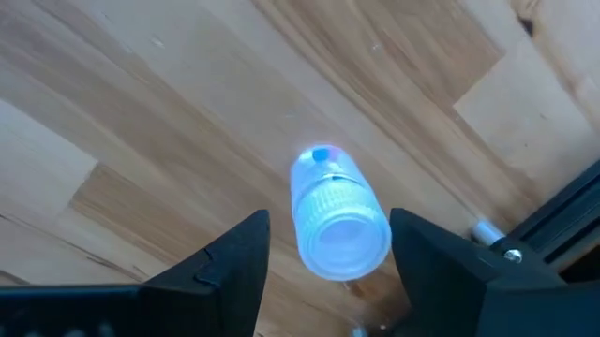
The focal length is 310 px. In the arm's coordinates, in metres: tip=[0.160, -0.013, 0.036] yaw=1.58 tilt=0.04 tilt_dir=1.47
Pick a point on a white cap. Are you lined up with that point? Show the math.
White cap: pixel (339, 233)
Spot straight below the gripper: (334, 221)
Error right in the picture: about 0.001 m
Error up in the picture: about -0.001 m
Picture right, in the arm's axes = (cos(yaw), sin(yaw)) = (cos(1.58), sin(1.58)) = (-0.009, 1.000)
Picture up, in the arm's axes = (-sin(yaw), cos(yaw)) = (-1.000, -0.009)
Move = error right * picture right + error up * picture up = 0.001 * (-0.009, 1.000) + (-0.001) * (-1.000, -0.009) = (0.001, 0.001) m
Goal = tip + move = (0.160, -0.013) + (0.001, 0.001) = (0.161, -0.012) m
Length of the move = sqrt(0.001^2 + 0.001^2) = 0.001 m
Lined up (within 0.02 m)? 0.001 < 0.02, so yes
